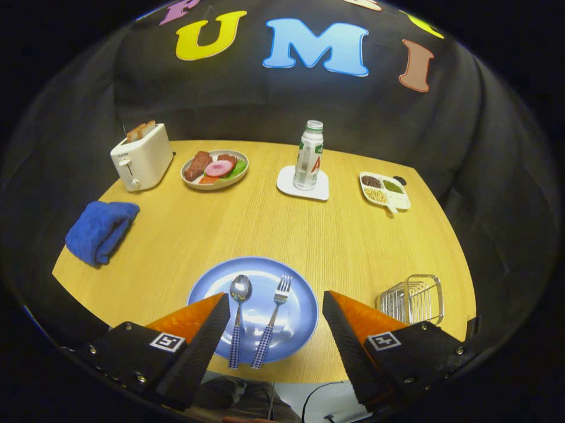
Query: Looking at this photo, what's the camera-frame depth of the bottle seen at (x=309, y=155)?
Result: I'd say 43.4 centimetres.
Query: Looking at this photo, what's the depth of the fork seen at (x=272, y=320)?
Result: I'd say 24.9 centimetres.
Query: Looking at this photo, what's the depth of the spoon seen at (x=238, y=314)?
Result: I'd say 24.9 centimetres.
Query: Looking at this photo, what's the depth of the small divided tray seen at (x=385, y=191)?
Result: I'd say 51.5 centimetres.
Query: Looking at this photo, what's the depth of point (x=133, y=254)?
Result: I'd say 30.8 centimetres.
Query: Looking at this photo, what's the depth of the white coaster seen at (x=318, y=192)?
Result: I'd say 50.0 centimetres.
